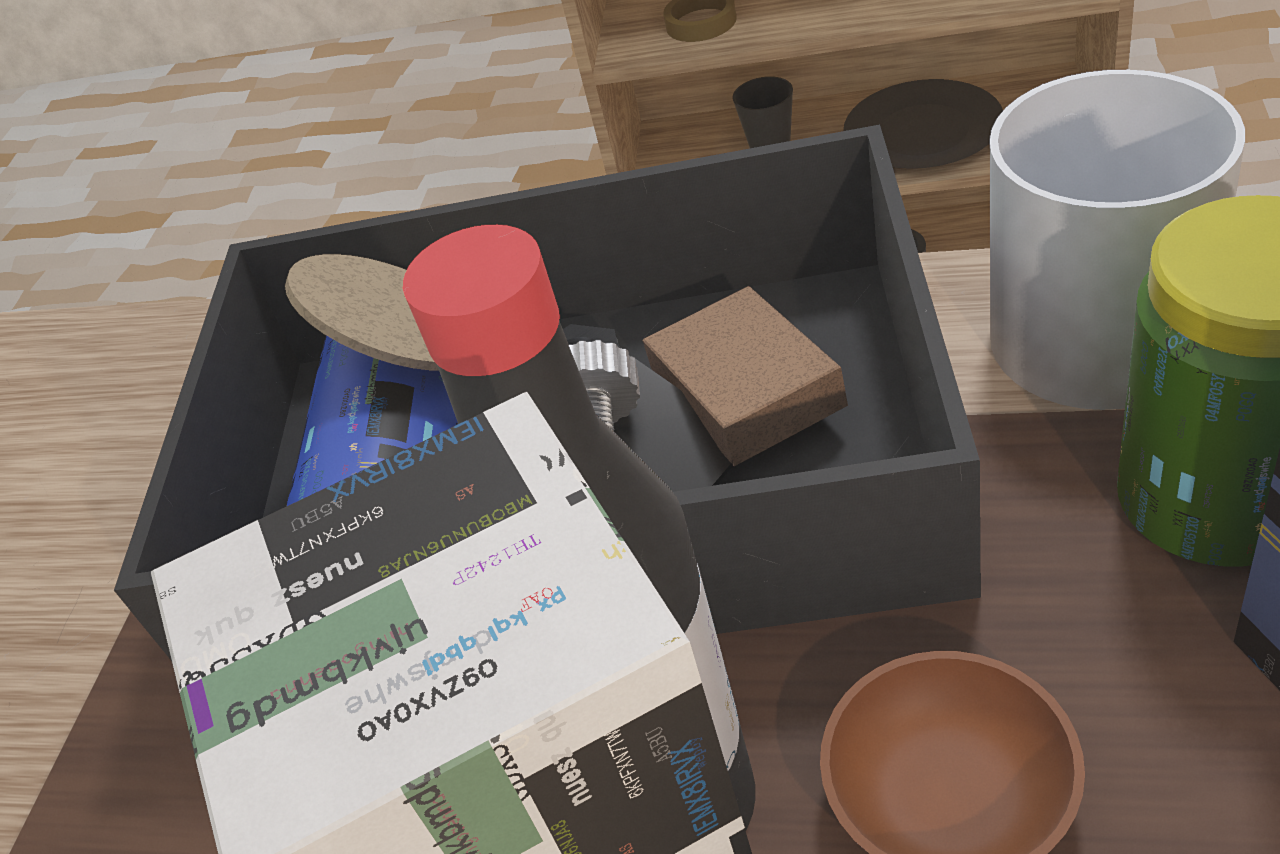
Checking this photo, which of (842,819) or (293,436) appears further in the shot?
(293,436)

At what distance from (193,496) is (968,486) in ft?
0.972

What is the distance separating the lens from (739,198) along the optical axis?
0.563m

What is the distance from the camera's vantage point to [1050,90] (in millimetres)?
499

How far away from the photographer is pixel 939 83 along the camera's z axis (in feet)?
6.215

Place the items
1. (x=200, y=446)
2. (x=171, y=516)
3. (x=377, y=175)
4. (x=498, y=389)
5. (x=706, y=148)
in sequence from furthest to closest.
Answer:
(x=377, y=175) > (x=706, y=148) > (x=200, y=446) > (x=171, y=516) > (x=498, y=389)

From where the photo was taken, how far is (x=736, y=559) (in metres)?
0.437

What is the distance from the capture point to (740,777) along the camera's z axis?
396 millimetres

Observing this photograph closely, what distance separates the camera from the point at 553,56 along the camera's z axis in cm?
274.8

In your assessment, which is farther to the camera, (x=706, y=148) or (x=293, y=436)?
(x=706, y=148)

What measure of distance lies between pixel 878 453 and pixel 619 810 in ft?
1.058

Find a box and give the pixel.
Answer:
[747,373]

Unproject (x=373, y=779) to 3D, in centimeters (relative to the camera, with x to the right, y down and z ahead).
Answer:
(-3.9, 5.1, 18.2)

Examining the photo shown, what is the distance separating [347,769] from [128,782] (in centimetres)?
33.8

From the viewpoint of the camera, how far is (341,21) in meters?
2.989

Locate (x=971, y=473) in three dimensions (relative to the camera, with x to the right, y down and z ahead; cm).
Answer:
(10.8, 1.5, 40.9)

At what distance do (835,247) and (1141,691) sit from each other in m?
0.250

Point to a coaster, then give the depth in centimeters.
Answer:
[359,307], 50.5 centimeters

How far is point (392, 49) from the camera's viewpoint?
115.08 inches
